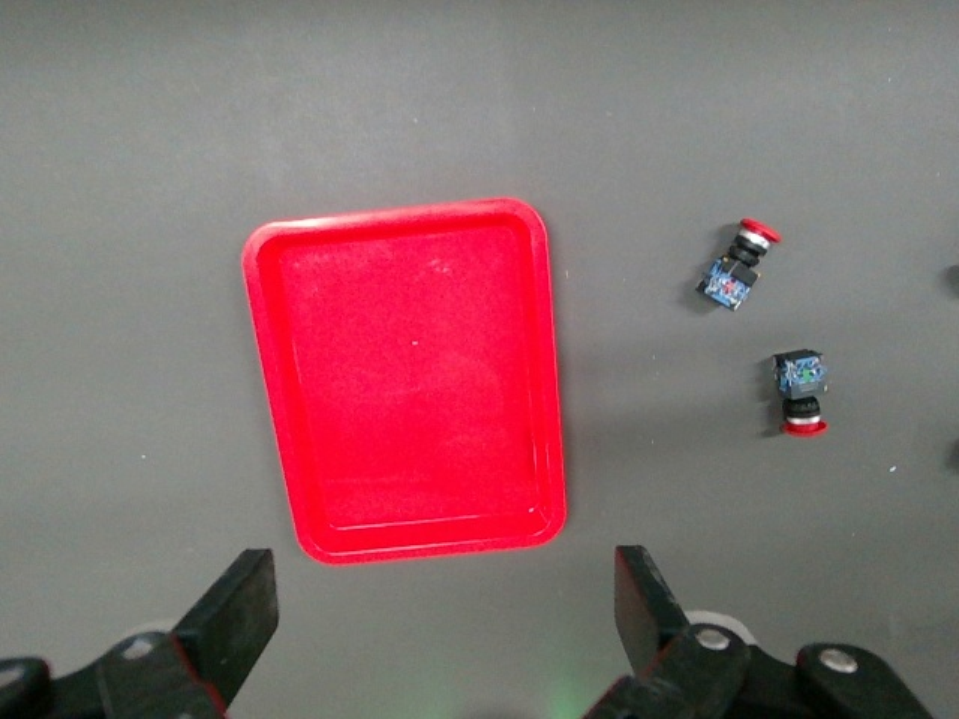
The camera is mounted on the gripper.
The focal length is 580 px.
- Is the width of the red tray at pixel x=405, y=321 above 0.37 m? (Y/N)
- N
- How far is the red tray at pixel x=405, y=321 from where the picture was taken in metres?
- 0.543 m
